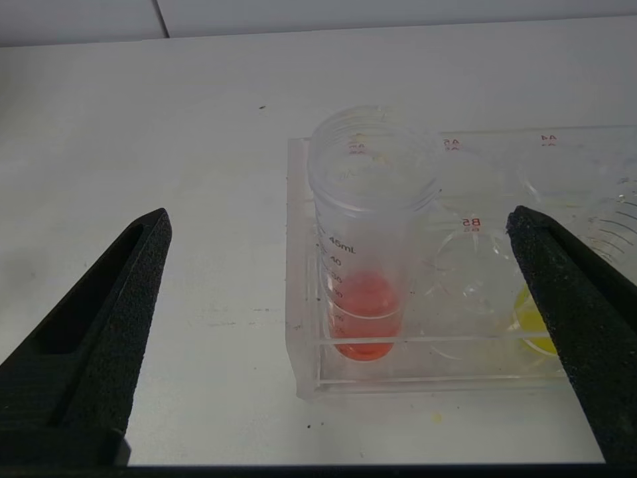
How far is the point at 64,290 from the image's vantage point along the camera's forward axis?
220 mm

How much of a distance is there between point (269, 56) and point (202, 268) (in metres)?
0.172

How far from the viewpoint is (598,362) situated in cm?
8.3

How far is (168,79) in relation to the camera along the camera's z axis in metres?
0.299

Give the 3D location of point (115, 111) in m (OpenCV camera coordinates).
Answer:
(-0.138, -0.086, 0.284)

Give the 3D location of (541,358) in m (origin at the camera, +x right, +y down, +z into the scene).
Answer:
(0.101, 0.054, 0.196)

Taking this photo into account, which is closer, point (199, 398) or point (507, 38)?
point (199, 398)

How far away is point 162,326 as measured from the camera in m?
0.209

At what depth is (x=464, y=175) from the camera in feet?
0.810

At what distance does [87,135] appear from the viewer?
10.79 inches

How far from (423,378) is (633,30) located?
1.005ft

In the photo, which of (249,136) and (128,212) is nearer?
(128,212)

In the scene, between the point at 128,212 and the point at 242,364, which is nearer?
the point at 242,364

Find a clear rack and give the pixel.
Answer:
(417, 385)

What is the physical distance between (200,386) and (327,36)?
0.258m

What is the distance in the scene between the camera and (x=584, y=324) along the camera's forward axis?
8.7cm

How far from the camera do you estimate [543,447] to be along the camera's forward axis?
0.591 ft
